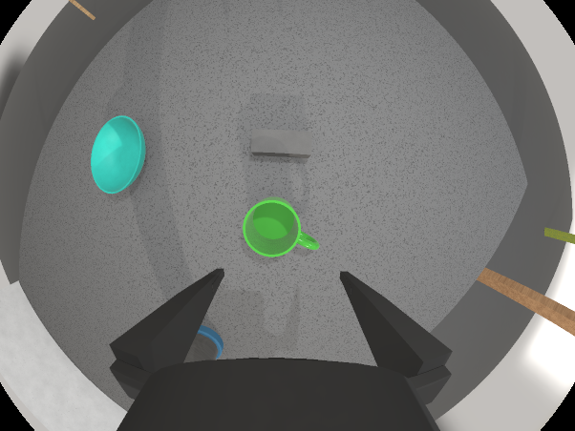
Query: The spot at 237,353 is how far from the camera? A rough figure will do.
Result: 0.36 m
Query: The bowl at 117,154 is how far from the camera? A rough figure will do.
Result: 0.29 m
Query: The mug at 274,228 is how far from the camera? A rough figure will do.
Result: 0.32 m
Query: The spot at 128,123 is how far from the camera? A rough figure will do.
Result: 0.26 m
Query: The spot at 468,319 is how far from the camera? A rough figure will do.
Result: 1.21 m
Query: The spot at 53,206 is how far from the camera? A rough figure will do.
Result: 0.30 m
